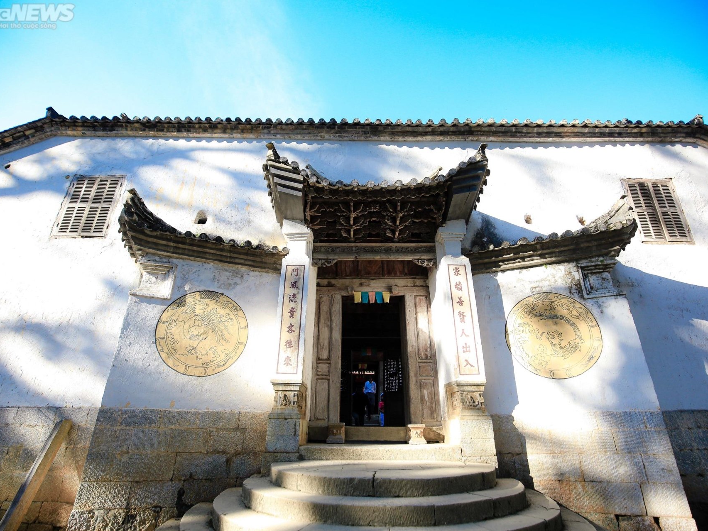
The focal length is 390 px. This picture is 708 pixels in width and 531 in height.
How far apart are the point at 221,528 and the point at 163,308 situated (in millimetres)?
3657

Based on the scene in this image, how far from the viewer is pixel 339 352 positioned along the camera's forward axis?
762 centimetres

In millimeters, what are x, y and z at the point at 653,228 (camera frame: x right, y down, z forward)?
(6377, -778, 8207)

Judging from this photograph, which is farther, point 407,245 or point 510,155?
point 510,155

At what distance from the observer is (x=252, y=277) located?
275 inches

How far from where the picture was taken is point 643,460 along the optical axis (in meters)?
5.63

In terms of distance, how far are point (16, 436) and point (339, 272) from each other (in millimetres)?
6322

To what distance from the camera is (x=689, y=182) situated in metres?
8.74

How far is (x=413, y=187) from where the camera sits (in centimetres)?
649

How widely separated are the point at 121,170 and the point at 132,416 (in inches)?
233

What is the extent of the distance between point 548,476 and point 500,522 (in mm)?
2557

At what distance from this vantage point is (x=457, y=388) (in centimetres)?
597

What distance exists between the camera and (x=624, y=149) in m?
9.17

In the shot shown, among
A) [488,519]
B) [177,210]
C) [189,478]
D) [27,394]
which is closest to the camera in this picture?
[488,519]

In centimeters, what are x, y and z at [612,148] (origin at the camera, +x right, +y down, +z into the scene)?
(616, -280, 921)

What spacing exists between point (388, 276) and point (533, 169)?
4376 millimetres

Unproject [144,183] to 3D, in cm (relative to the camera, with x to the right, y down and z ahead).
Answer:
(-484, -189, 892)

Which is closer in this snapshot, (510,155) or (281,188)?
(281,188)

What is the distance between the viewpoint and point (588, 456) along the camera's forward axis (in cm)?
577

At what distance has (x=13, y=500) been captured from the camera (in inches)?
215

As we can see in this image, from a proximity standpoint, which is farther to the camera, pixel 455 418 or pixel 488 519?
pixel 455 418

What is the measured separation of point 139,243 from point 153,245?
0.21 metres

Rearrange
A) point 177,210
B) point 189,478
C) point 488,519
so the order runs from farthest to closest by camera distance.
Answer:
point 177,210, point 189,478, point 488,519
